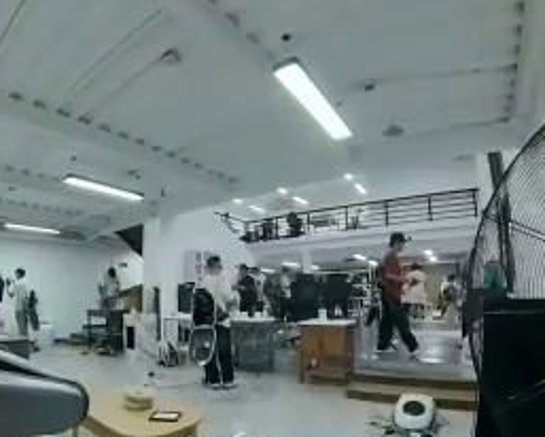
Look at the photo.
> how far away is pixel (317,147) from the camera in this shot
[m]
4.21 m
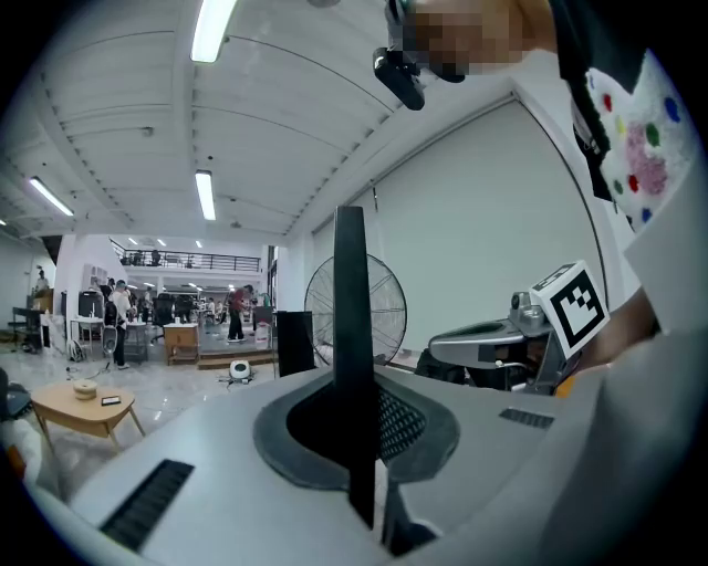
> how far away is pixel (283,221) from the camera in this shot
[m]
3.40 m
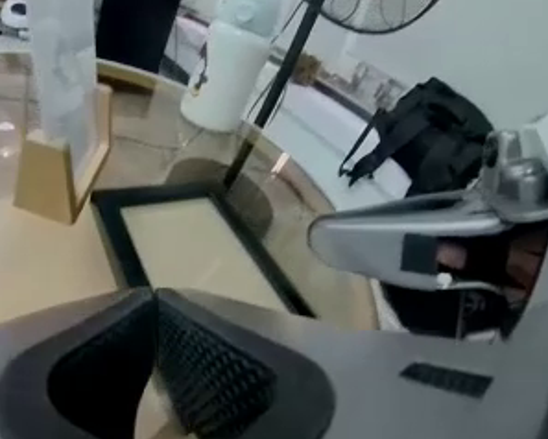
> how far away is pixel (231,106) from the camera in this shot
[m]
0.34 m
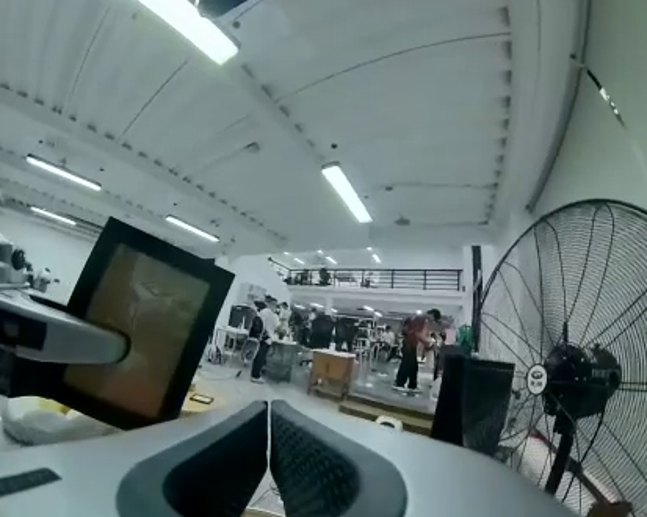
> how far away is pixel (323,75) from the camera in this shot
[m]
1.63 m
